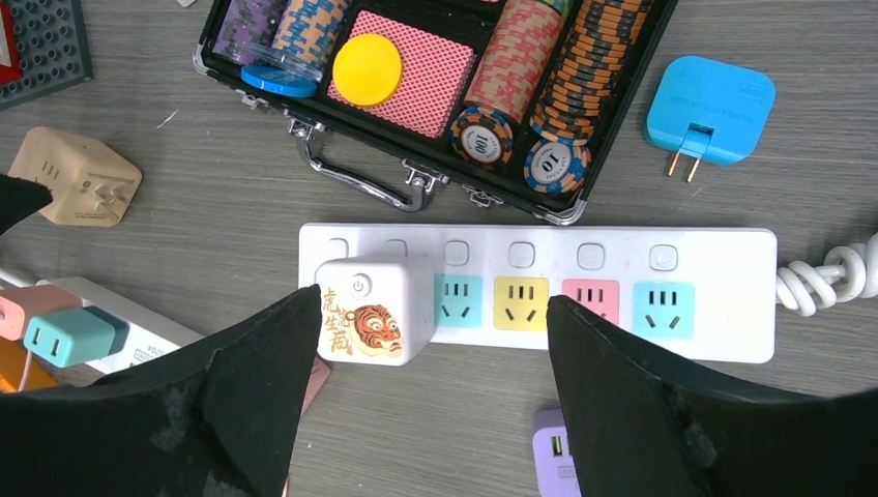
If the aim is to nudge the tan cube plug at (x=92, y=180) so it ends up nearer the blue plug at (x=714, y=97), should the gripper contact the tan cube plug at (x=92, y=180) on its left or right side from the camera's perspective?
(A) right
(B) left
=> B
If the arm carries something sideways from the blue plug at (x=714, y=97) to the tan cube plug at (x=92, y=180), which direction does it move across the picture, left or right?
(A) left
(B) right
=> A
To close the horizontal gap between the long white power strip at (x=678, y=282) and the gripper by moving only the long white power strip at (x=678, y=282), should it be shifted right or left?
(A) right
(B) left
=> B
